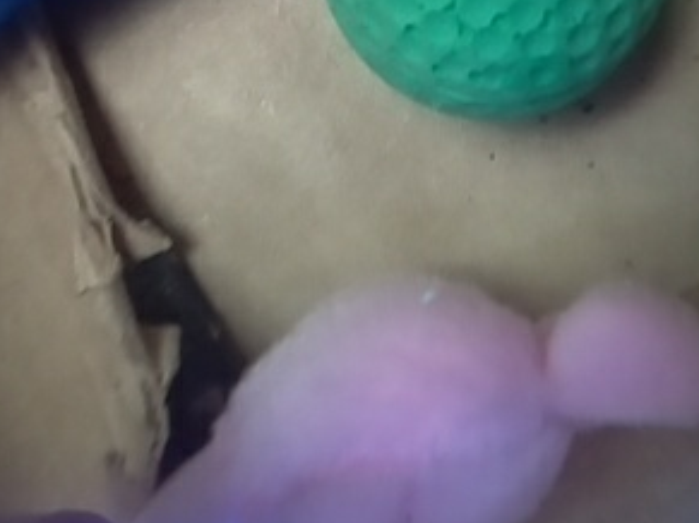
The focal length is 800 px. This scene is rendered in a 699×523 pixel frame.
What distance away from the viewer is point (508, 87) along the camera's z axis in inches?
3.38

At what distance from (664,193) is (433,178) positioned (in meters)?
0.033

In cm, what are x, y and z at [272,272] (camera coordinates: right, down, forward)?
(-1.2, 0.2, 12.5)

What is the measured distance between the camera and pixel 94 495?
13.8 centimetres

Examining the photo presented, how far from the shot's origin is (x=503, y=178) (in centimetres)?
11.3

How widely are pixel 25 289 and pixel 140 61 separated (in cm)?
4.3

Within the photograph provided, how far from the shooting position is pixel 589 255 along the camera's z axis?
0.111 meters

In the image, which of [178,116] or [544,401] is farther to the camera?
[178,116]

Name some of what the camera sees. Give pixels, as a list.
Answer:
- pink bunny (380, 469)

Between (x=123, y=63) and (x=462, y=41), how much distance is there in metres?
0.066

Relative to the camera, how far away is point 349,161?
4.69 inches

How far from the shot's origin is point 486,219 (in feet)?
0.375

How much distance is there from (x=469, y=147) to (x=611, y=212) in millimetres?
22

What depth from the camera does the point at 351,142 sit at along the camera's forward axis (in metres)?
0.119

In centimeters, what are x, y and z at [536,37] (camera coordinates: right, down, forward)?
(1.9, -2.3, 8.0)

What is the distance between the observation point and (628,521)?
0.363 feet

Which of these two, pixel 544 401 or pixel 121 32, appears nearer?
pixel 544 401
